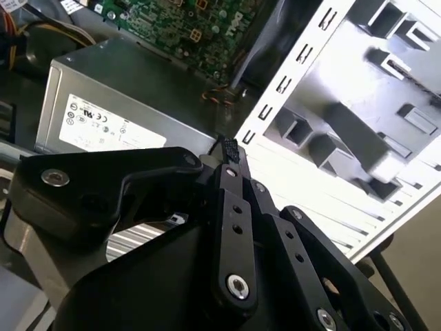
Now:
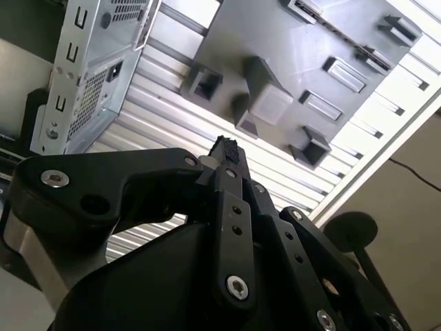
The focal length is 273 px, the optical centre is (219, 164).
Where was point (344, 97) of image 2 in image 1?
[416, 138]
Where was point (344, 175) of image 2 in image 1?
[401, 203]
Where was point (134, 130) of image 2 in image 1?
hidden
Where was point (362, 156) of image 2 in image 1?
[421, 186]
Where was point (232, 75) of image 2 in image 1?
[314, 119]
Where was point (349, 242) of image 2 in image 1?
hidden
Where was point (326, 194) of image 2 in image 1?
[383, 219]
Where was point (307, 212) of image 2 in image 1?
[363, 236]
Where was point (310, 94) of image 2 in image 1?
[385, 135]
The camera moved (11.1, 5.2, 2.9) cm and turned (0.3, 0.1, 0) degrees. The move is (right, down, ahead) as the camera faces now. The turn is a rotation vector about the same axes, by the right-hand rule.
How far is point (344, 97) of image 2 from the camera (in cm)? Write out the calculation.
Match in image 1: (416, 138)
Lens distortion: small
Corrected for the turn = (416, 138) rotated by (-0.3, -0.1, 0) degrees = (415, 139)
Shift in x = 415 - 344 = 71 px
Pixels from centre = 415 - 219 = 196 px
Depth = (focal length × move right - pixels from centre × move ahead) / shift = (273 × 11.1 - 196 × 2.9) / 71 = (3030.3 - 568.4) / 71 = 2461.9 / 71 = 34.7 cm
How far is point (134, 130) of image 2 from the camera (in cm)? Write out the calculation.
Match in image 1: hidden, so can't triangulate
Depth ≈ 38.4 cm
